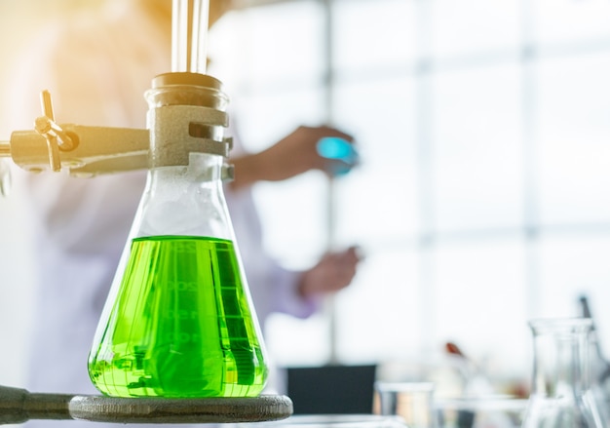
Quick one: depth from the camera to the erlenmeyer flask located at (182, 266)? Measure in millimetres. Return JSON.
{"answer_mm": 621}
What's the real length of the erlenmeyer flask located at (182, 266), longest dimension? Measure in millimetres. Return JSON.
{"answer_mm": 148}
